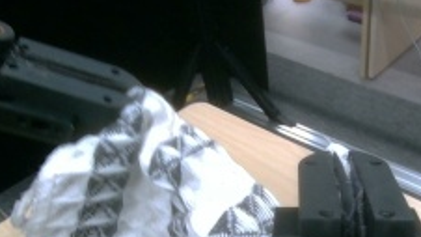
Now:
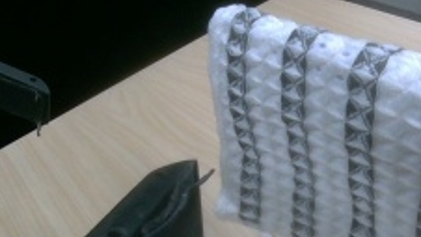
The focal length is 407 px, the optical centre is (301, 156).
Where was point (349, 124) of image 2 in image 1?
out of view
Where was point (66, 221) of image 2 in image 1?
out of view
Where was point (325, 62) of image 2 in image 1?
out of view
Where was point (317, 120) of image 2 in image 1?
out of view
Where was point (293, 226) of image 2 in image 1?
out of view
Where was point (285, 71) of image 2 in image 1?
out of view
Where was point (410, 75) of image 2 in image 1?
out of view
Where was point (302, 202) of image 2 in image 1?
out of view
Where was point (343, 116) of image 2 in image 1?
out of view
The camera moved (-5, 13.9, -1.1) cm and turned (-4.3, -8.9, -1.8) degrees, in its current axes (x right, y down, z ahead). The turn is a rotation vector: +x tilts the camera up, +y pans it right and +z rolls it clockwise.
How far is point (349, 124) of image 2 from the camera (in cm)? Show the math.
Same point in image 1: out of view, so can't triangulate
Depth: about 16.7 cm
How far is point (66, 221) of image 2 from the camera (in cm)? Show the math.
Same point in image 1: out of view, so can't triangulate
Depth: about 38.8 cm
